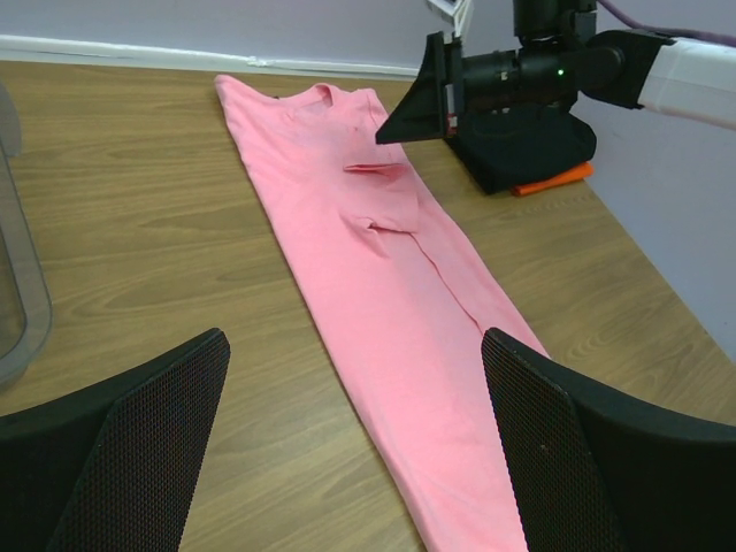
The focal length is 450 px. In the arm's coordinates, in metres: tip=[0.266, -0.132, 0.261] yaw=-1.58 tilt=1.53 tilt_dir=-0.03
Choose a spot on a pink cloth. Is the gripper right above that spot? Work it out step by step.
Pink cloth: at (403, 298)
Where the gripper would land: (240, 489)
Gap right in the picture: about 0.142 m
Gap up in the picture: about 0.205 m
Picture right, in the arm's axes = (cos(yaw), sin(yaw)) = (cos(-1.58), sin(-1.58)) = (-0.009, -1.000)
Picture up, in the arm's axes = (-sin(yaw), cos(yaw)) = (1.000, -0.009)
Move = gap right * picture right + gap up * picture up = 0.142 * (-0.009, -1.000) + 0.205 * (1.000, -0.009) = (0.204, -0.144) m
Goal = tip + move = (0.266, -0.132) + (0.204, -0.144) = (0.470, -0.276) m
Distance to move = sqrt(0.204^2 + (-0.144)^2) = 0.250 m
Lined up (within 0.02 m)? 0.250 >= 0.02, so no
